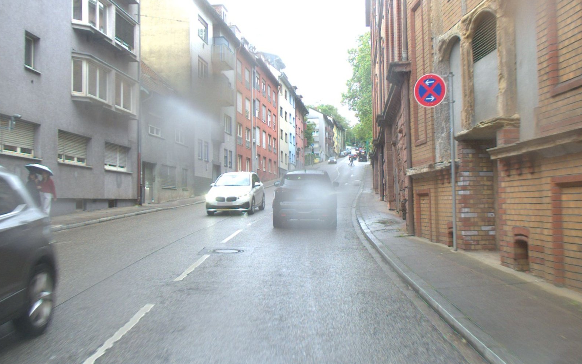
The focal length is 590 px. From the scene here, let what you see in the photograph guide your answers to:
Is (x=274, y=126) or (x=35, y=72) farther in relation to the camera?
(x=274, y=126)

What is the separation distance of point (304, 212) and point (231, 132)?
1372 inches

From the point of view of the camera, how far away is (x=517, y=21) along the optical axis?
904cm

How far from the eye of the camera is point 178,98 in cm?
3656

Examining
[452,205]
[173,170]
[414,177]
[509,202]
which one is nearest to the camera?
[509,202]

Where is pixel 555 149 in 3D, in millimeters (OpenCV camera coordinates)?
(3289, -387, 7307)

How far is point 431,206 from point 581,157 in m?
5.65

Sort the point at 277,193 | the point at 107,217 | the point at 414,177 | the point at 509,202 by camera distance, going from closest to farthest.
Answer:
1. the point at 509,202
2. the point at 414,177
3. the point at 277,193
4. the point at 107,217

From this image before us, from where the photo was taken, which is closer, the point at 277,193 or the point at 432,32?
the point at 432,32

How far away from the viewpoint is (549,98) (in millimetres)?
7486

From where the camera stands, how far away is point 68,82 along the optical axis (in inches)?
884

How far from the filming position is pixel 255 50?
61.9 meters

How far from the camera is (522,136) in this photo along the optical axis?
348 inches

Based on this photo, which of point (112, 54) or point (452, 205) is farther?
point (112, 54)

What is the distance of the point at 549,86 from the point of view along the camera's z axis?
7.46m

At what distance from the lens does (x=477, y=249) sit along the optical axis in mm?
10511

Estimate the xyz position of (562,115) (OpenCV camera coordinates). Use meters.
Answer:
(3.32, -0.77, 7.18)

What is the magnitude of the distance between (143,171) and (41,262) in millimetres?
24901

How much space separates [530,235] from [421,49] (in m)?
6.01

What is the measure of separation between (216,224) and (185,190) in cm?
1929

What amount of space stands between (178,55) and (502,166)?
32.9m

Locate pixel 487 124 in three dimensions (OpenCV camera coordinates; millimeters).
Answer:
(3127, -879, 9348)

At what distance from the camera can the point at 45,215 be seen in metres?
5.81
